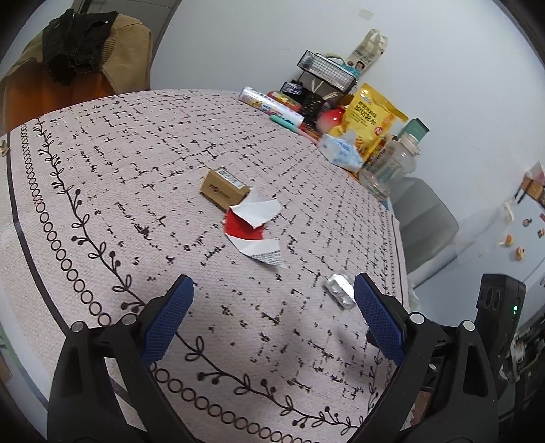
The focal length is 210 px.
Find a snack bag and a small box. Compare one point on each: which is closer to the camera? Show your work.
Snack bag: at (370, 121), depth ≈ 64.0 cm
Small box: at (223, 187), depth ≈ 21.5 cm
Compare the depths: 21.5 < 64.0
Closer to the camera: small box
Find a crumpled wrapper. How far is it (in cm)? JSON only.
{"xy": [339, 290], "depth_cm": 22.4}
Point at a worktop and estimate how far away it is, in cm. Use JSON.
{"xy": [102, 191], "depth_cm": 15.5}
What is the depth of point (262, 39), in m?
0.858
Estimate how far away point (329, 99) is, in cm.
76.7
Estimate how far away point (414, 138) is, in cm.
48.3
